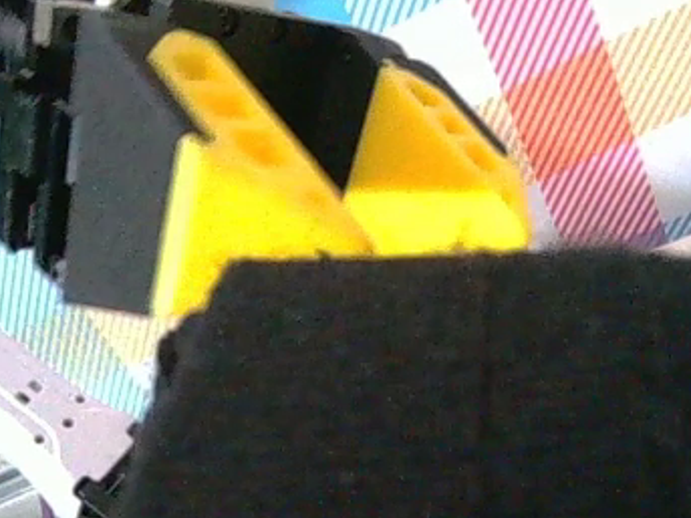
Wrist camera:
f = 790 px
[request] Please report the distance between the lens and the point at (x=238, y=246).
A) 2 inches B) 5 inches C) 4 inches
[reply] B
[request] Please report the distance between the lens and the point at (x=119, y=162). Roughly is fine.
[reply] 6 inches
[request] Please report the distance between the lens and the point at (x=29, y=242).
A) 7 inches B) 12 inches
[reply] A
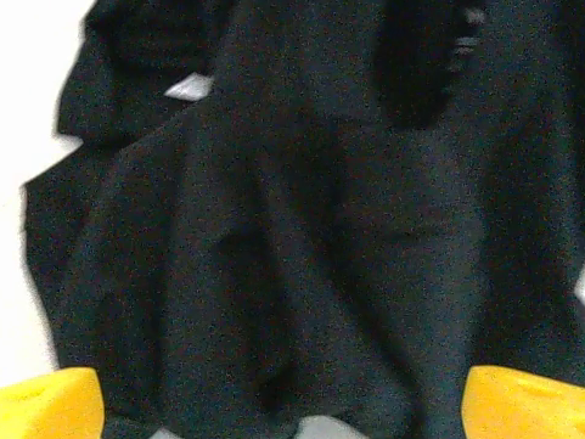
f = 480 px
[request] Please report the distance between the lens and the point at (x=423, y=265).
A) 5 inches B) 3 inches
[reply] A
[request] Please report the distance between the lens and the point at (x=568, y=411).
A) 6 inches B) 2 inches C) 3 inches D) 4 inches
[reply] C
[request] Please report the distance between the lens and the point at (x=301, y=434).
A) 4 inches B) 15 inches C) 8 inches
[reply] C
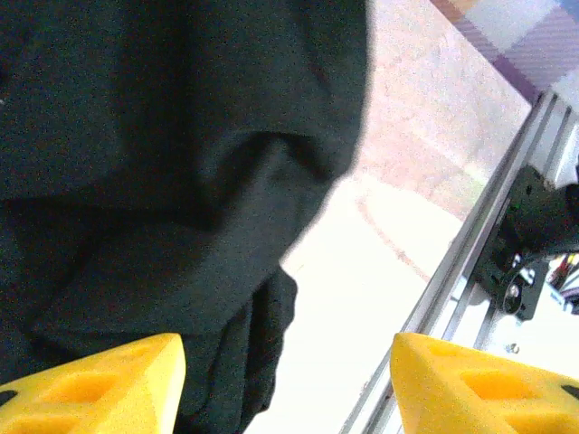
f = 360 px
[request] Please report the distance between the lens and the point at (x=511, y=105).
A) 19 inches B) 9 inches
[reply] A
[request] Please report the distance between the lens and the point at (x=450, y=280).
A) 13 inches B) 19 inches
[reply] A
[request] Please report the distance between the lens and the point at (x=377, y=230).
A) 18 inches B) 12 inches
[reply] B
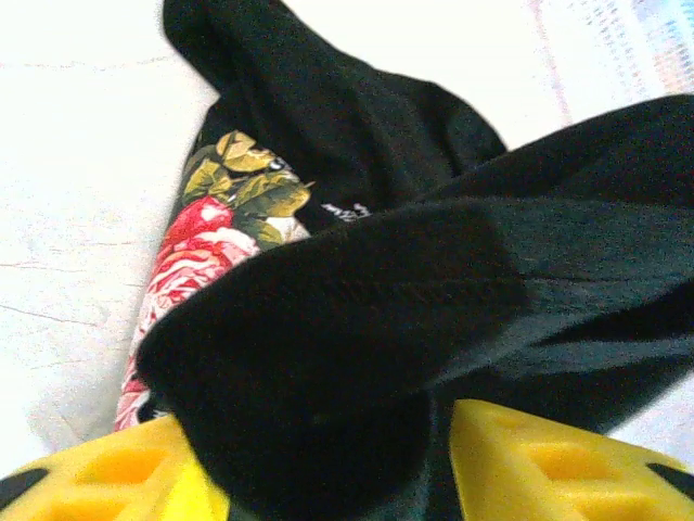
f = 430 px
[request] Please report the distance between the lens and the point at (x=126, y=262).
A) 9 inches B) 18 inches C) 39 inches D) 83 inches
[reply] A
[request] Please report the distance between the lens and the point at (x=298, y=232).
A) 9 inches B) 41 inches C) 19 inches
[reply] A
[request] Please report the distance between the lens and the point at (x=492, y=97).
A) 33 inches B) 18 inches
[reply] B
